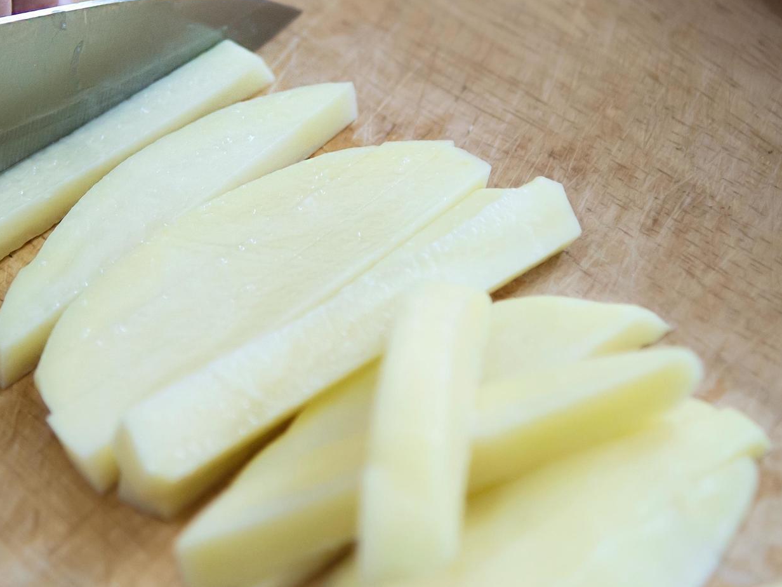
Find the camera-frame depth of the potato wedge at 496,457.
26.4 cm.
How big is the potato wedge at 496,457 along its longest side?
8.6 cm.
